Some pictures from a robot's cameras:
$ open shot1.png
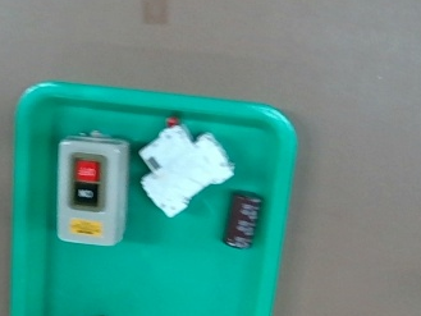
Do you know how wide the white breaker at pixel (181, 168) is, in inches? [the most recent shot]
3.2 inches
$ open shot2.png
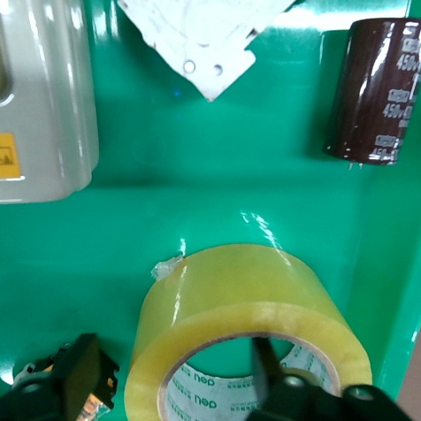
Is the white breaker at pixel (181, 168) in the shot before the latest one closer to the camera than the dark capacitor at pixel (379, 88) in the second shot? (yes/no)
no
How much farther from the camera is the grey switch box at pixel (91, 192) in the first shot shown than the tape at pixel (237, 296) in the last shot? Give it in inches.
12.2 inches
